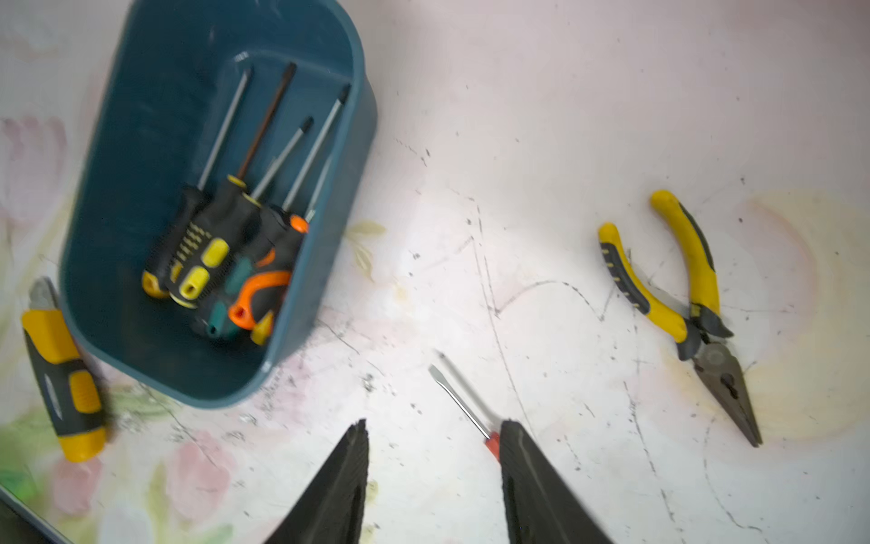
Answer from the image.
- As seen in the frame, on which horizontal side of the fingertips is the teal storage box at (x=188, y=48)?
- Left.
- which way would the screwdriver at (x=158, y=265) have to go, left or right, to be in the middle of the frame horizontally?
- Right.
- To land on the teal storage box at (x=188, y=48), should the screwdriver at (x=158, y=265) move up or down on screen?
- Up.
